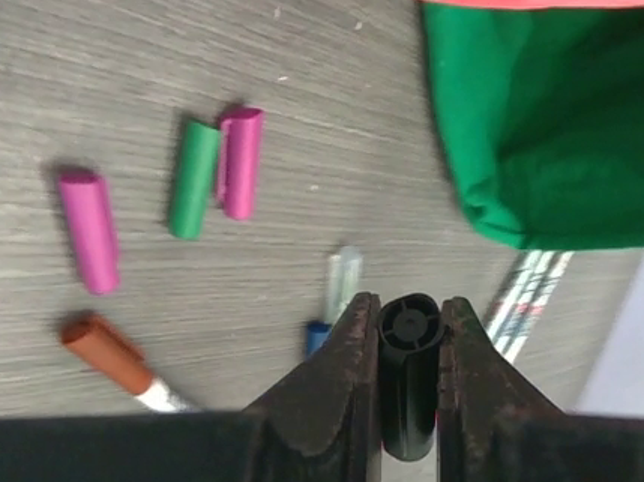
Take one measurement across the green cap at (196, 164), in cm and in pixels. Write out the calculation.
Physical span ≈ 4.0 cm
Edges: (184, 237), (204, 124)
Span in pixels = √((204 - 184)² + (237 - 124)²) = 115 px
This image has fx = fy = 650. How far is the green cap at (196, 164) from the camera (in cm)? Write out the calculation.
Depth = focal length × physical span / span in pixels = 650 × 4.0 / 115 = 22.6 cm
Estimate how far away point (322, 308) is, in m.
0.320
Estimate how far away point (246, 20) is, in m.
0.223
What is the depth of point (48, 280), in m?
0.204
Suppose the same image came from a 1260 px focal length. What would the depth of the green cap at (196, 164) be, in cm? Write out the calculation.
Depth = focal length × physical span / span in pixels = 1260 × 4.0 / 115 = 43.8 cm
